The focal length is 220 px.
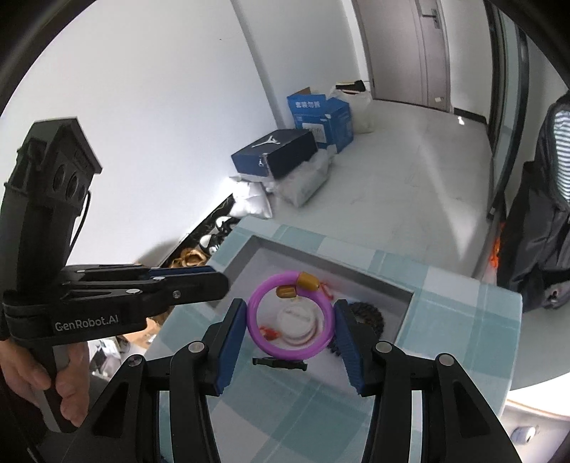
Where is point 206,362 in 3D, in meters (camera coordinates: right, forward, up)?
(-0.032, 0.071, -0.044)

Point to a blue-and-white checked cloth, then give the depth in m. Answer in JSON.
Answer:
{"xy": [456, 342], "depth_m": 0.165}

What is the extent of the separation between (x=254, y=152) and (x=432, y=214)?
0.820 metres

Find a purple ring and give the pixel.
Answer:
(290, 317)

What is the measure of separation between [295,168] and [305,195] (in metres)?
0.144

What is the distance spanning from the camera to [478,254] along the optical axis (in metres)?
0.612

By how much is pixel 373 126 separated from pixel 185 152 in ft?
4.061

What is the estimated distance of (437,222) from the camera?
2.486 ft

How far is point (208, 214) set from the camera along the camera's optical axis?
1.036 metres

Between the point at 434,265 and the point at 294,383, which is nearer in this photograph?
the point at 294,383

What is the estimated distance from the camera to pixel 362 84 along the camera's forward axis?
1.060 meters

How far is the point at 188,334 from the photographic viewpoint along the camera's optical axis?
256 millimetres

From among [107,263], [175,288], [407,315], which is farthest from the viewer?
[107,263]

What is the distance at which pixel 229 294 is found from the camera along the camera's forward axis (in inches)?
9.50

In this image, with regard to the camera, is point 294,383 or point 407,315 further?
point 294,383

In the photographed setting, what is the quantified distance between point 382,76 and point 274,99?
1.417 metres

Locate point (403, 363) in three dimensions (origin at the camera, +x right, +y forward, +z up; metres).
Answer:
(0.042, 0.065, -0.043)

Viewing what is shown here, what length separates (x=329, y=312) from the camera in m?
0.113

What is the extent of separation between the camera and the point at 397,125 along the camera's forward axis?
1332 mm
